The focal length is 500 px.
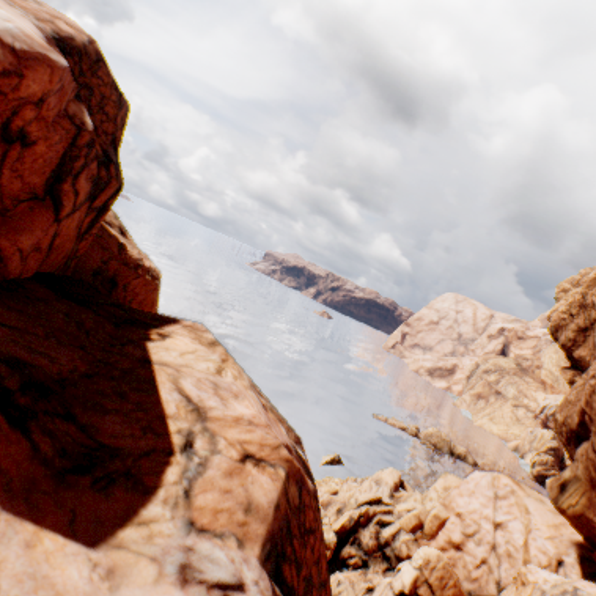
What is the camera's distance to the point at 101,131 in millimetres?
17030

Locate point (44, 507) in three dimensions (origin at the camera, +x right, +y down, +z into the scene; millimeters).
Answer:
(-3875, 3114, 8581)

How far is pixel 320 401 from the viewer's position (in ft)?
258

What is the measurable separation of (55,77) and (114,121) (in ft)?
21.7

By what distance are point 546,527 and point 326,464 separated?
26889 millimetres

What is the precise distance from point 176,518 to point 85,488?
1706 millimetres

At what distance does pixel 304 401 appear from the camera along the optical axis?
246 ft

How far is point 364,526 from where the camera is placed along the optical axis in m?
38.9

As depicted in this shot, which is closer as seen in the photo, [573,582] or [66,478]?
[66,478]

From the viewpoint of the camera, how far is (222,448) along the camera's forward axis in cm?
1174

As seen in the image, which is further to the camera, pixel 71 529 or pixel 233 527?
pixel 233 527

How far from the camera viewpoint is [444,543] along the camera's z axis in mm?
37132

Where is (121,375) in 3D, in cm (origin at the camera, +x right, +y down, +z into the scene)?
(-403, 165, 1227)

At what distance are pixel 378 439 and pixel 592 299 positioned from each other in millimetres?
33564

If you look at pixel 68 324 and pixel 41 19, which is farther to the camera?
pixel 41 19

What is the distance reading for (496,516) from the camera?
35.5 metres

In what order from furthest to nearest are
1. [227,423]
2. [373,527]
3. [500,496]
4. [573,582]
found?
[373,527], [500,496], [573,582], [227,423]

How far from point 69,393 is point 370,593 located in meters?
29.7

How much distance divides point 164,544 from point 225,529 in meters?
1.34

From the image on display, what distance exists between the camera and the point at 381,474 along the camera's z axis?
144ft

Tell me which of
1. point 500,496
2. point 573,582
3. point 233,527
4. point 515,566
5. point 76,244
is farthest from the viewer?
point 500,496

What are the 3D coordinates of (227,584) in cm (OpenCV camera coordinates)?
(-115, 469, 938)

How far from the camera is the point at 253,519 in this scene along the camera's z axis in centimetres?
1079
